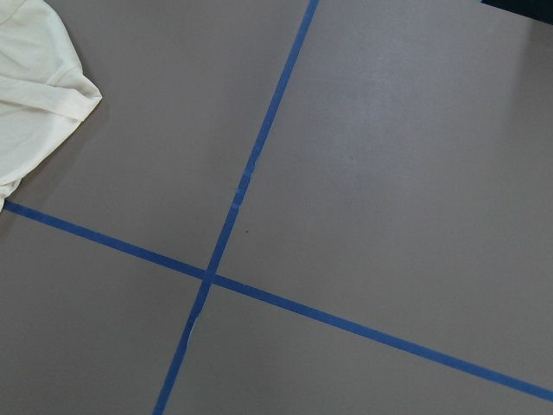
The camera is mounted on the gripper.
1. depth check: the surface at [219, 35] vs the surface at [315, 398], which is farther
The surface at [219, 35]
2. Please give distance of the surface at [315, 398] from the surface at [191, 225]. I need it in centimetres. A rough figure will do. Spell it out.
Twenty-one centimetres
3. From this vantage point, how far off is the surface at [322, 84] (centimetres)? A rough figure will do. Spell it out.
Forty-five centimetres
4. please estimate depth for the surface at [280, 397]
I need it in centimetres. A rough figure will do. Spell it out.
Thirty-nine centimetres
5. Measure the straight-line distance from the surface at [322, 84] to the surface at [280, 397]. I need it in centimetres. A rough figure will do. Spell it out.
Thirty-three centimetres
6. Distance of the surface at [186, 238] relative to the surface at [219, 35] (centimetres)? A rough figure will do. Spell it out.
Twenty-three centimetres
